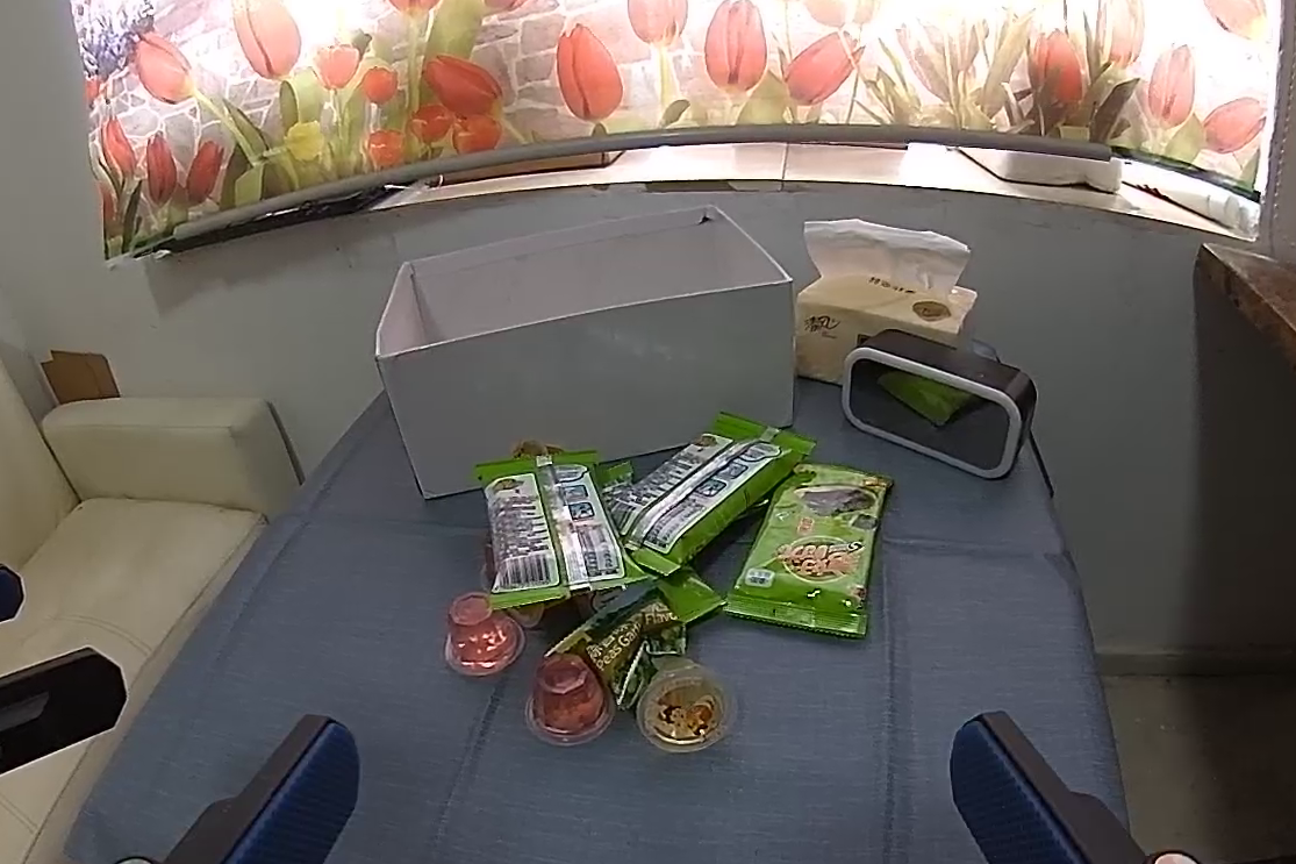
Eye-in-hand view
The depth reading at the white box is 46cm.
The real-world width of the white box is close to 28cm.
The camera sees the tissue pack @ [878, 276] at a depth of 53cm.
